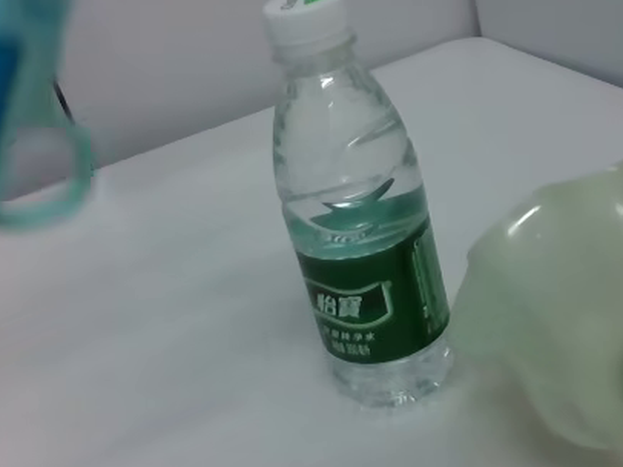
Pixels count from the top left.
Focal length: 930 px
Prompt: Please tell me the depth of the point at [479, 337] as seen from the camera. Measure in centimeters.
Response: 35.5 cm

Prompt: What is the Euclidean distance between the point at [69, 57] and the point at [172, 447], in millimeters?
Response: 421 mm

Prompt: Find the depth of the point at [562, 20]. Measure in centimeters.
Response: 70.3 cm

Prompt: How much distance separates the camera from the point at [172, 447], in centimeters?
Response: 42.4 cm

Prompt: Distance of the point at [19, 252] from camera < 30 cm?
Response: no

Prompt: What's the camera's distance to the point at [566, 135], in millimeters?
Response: 606 mm

